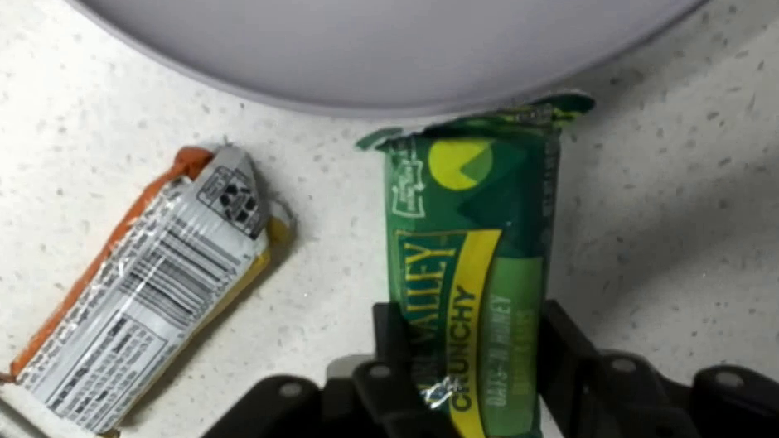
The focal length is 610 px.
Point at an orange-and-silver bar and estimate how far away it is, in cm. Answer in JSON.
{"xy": [144, 291], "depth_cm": 18.8}
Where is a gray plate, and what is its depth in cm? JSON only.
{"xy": [384, 42], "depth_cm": 17.5}
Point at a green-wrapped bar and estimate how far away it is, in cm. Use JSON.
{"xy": [459, 200], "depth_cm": 14.0}
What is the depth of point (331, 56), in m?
0.176
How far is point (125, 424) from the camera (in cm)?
24.1
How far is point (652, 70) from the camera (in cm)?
17.9
